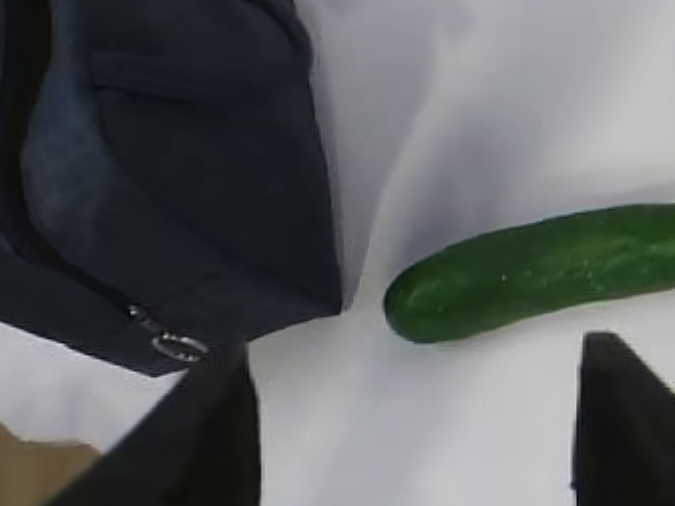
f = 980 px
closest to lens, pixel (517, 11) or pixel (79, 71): Pixel (79, 71)
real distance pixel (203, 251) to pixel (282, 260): 5.2 cm
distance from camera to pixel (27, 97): 40.7 cm
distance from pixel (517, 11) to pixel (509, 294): 18.0 cm
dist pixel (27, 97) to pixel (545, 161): 24.6 cm
